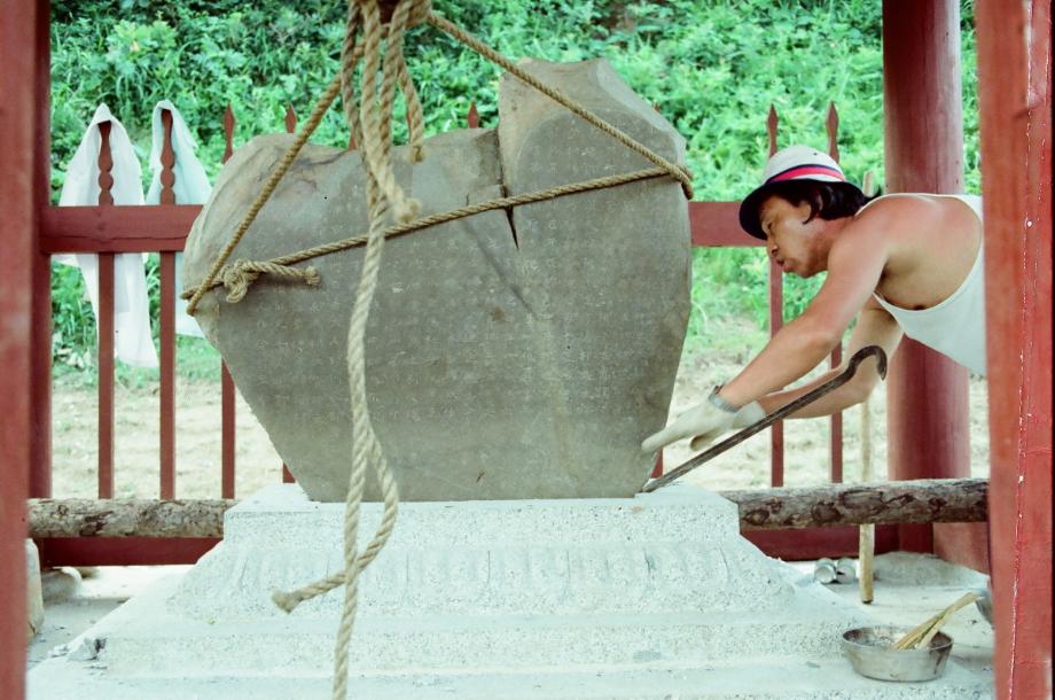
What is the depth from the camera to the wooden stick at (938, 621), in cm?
214.6
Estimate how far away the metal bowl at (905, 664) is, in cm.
208.4
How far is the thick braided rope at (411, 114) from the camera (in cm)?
119.8
